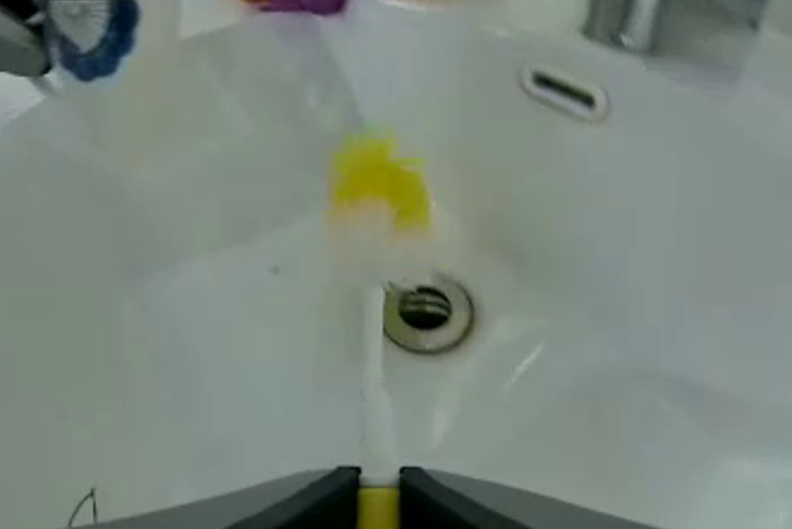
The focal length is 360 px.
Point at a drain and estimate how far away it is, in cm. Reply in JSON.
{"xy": [427, 319], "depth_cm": 22.2}
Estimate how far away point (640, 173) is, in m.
0.158
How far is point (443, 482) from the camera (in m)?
0.095
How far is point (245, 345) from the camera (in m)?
0.222
